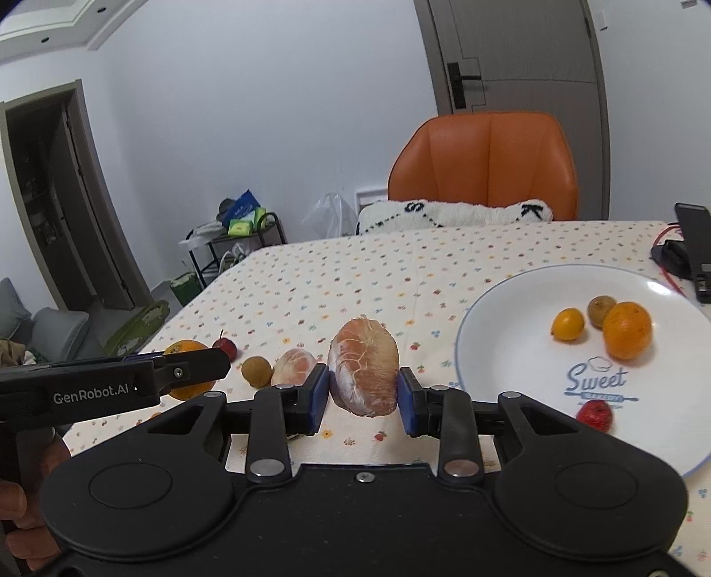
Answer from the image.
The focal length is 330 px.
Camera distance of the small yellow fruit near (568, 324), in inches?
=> roughly 8 inches
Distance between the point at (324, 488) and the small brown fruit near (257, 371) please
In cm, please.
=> roughly 22 centimetres
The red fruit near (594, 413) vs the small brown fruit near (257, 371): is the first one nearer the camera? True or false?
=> true
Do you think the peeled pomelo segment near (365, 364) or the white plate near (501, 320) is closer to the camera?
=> the peeled pomelo segment
